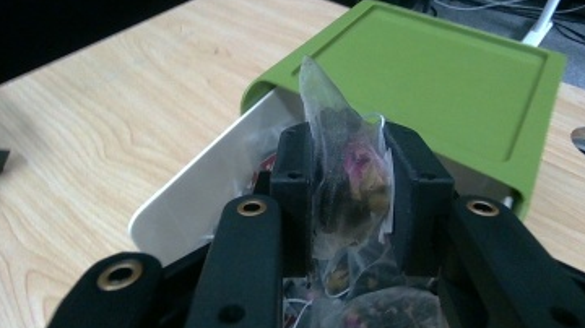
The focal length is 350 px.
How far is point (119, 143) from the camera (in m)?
0.336
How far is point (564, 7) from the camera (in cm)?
170.7
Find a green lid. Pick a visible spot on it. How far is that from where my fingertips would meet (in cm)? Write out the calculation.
Where the fingertips would meet: pixel (339, 158), depth ~ 11.2 cm
Green lid: pixel (454, 80), depth ~ 19.9 cm
Ahead = object depth - fingertip depth = 19.9 - 11.2 = 8.7 cm
Right of the fingertips ~ 7.2 cm
Down from the fingertips ~ -3.9 cm
Distance = sqrt(ahead**2 + right**2 + down**2) = sqrt(8.7**2 + 7.2**2 + (-3.9)**2) = 11.9 cm
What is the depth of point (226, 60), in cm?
43.4
